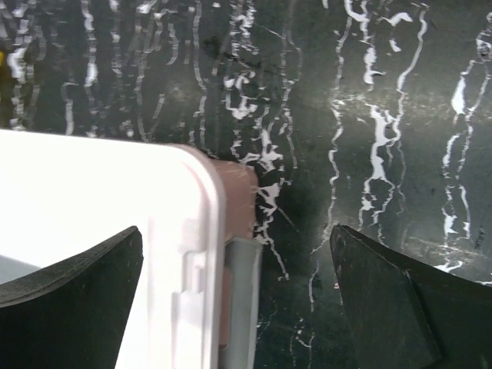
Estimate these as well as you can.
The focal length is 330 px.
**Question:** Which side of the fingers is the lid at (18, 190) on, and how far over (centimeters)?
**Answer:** Around 15.0 centimeters left.

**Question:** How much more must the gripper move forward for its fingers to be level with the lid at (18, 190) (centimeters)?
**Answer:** 6.4 centimeters along the approach axis.

